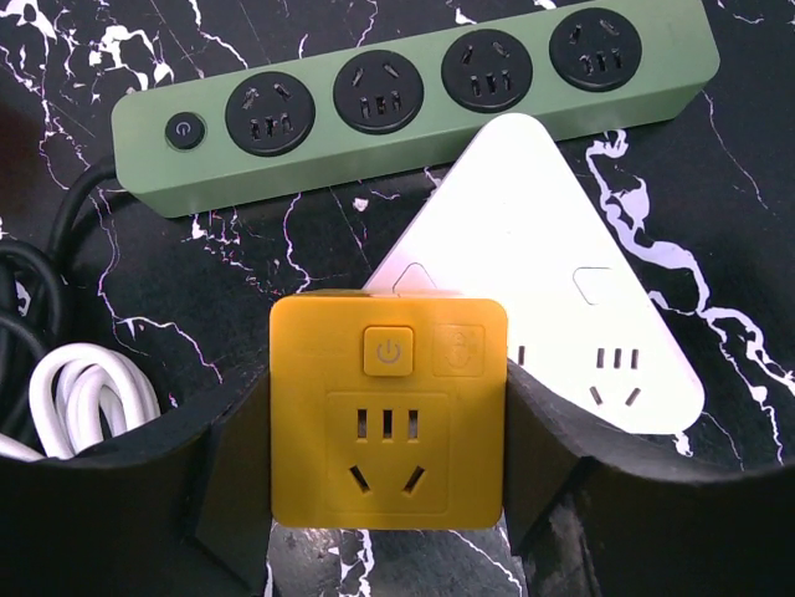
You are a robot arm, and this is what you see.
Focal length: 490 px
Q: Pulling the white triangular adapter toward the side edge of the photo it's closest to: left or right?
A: Right.
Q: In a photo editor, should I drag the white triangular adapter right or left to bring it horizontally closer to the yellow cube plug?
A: Left.
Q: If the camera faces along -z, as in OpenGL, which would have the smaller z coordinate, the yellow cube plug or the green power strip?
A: The green power strip.
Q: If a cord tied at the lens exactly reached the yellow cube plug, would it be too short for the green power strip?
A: Yes.
